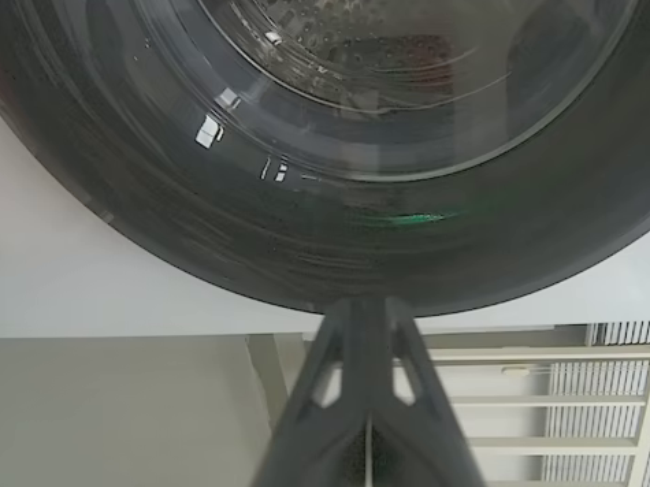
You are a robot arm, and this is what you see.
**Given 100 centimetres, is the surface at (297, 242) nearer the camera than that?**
Yes

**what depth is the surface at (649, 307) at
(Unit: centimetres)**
Approximately 48.9 centimetres

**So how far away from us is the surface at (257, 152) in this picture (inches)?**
Approximately 19.1 inches

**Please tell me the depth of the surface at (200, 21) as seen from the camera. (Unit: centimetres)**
Approximately 45.4 centimetres

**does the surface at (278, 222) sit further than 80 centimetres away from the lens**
No

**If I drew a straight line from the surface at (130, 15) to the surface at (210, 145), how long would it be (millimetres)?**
Approximately 98 millimetres

